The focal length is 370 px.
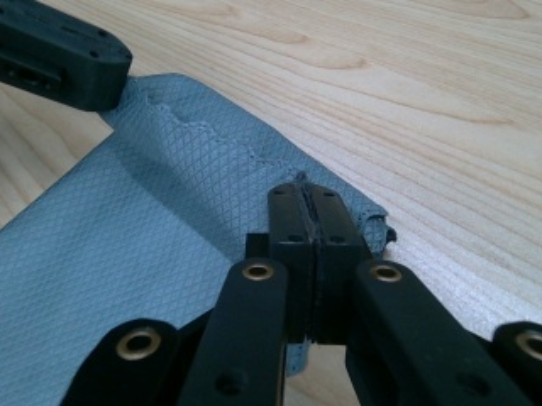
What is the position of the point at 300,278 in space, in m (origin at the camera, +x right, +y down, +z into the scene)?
(0.006, 0.016, 0.076)

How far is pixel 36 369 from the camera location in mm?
103

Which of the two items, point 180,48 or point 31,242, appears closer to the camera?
point 31,242

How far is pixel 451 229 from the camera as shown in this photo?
0.408 ft

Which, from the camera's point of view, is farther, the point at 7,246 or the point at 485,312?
the point at 7,246

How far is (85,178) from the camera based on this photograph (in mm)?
149

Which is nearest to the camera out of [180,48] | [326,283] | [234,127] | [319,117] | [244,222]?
[326,283]

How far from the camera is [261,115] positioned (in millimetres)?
162

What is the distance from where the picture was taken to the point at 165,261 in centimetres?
12.0

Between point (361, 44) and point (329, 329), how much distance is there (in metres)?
0.143

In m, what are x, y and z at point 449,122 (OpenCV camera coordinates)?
(0.071, -0.032, 0.145)

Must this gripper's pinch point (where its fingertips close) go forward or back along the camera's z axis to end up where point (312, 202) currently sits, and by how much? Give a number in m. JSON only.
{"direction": "back", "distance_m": 0.020}

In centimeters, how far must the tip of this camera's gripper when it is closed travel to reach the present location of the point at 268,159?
2.2

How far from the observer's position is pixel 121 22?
213 millimetres

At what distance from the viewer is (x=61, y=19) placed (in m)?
0.119

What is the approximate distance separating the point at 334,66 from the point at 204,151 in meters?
0.087

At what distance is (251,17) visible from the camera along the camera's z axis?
0.643 feet

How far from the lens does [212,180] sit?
0.370ft

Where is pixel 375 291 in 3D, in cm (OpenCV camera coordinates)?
(1.8, 1.6, 6.5)

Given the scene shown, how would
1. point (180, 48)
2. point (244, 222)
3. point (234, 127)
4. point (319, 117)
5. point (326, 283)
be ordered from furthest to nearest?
point (180, 48) > point (319, 117) > point (234, 127) > point (244, 222) > point (326, 283)

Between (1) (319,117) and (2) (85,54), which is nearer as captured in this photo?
(2) (85,54)

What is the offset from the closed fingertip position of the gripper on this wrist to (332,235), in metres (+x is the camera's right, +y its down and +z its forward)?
(0.004, 0.000, -0.035)

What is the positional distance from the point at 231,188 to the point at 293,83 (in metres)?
0.080

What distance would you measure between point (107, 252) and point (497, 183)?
138 millimetres

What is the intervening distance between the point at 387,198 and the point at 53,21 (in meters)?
0.126

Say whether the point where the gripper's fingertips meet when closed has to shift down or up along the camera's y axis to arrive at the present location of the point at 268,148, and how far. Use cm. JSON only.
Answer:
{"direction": "up", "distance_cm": 2.5}

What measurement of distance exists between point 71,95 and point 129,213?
1.79 inches
